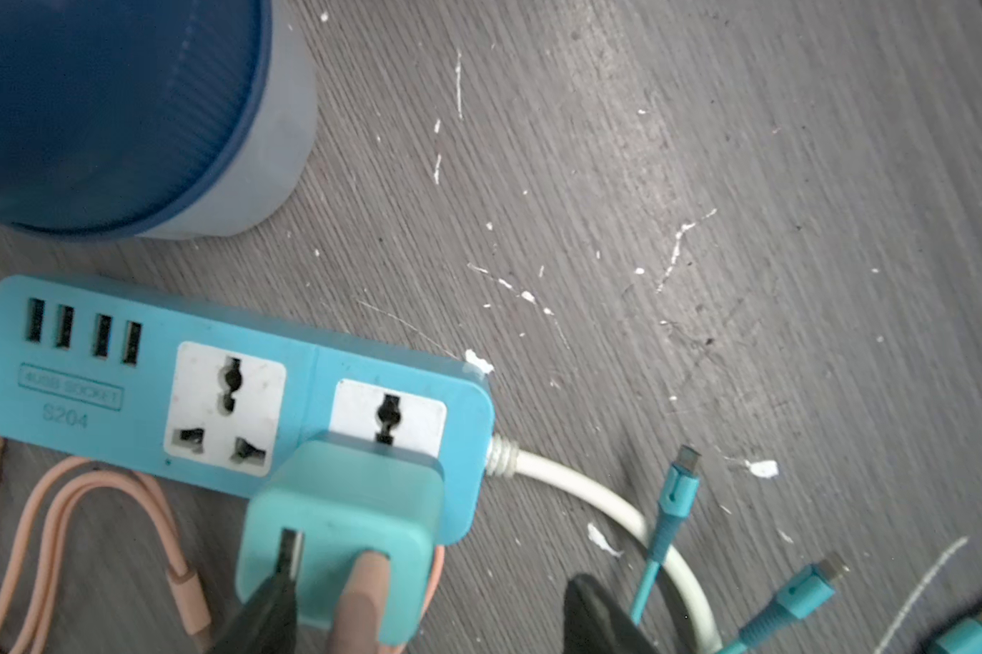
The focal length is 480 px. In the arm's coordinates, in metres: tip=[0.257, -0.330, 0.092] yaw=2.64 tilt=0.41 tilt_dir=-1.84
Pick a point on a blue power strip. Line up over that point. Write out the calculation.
Blue power strip: pixel (134, 378)
Going straight down, the gripper lands at: (421, 604)
Gap right in the picture ~ -0.090 m
Gap up in the picture ~ 0.035 m
Picture right, in the arm's axes = (cos(yaw), sin(yaw)) = (cos(2.64), sin(2.64)) = (-0.877, 0.481)
Picture up, in the arm's axes = (-sin(yaw), cos(yaw)) = (-0.481, -0.877)
Move = gap right * picture right + gap up * picture up = -0.090 * (-0.877, 0.481) + 0.035 * (-0.481, -0.877) = (0.062, -0.074) m
Target = tip + move = (0.257, -0.330) + (0.062, -0.074) = (0.319, -0.404) m
Distance to move = sqrt(0.062**2 + (-0.074)**2) = 0.097 m
Lined up before moving (within 0.02 m)? 0.097 >= 0.02, so no
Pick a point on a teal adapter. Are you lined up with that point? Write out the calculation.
Teal adapter: pixel (358, 494)
Going straight down, the gripper lands at: (421, 604)
Gap right in the picture ~ -0.014 m
Gap up in the picture ~ 0.019 m
Picture right, in the arm's axes = (cos(yaw), sin(yaw)) = (cos(2.64), sin(2.64)) = (-0.877, 0.481)
Picture up, in the arm's axes = (-sin(yaw), cos(yaw)) = (-0.481, -0.877)
Move = gap right * picture right + gap up * picture up = -0.014 * (-0.877, 0.481) + 0.019 * (-0.481, -0.877) = (0.003, -0.023) m
Target = tip + move = (0.257, -0.330) + (0.003, -0.023) = (0.260, -0.353) m
Distance to move = sqrt(0.003**2 + (-0.023)**2) = 0.023 m
Lined up (within 0.02 m)? 0.023 >= 0.02, so no
